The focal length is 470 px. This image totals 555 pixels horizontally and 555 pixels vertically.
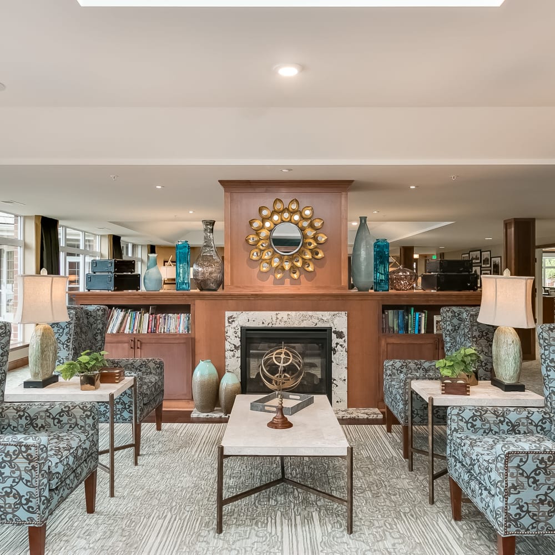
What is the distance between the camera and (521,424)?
2.54 m

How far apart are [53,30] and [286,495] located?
2841mm

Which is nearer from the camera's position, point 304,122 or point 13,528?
point 13,528

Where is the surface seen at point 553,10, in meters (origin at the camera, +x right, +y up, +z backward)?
(1.23, 1.19, -2.08)

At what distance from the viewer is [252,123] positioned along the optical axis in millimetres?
3561

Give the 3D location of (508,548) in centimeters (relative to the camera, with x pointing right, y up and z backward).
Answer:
(101, -119, -205)

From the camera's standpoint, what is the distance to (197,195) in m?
5.57

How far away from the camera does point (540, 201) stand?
18.9 ft

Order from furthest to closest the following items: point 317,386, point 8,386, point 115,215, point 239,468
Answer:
point 115,215
point 8,386
point 317,386
point 239,468

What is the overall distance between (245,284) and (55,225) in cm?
483

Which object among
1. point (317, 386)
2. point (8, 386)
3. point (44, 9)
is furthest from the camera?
point (8, 386)

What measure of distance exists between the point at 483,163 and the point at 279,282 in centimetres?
214

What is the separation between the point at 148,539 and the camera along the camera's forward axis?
2.37 m

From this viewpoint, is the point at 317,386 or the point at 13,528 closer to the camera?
the point at 13,528

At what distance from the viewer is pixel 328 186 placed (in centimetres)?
462

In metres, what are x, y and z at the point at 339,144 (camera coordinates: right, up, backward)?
(0.51, 1.08, -3.78)

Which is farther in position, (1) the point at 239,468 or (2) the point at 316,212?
(2) the point at 316,212

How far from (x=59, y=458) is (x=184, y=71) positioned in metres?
2.20

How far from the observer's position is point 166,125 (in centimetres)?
357

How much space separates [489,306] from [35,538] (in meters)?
2.74

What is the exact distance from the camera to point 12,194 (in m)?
5.52

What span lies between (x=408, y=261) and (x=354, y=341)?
10351 millimetres

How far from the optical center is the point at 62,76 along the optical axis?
9.35 ft
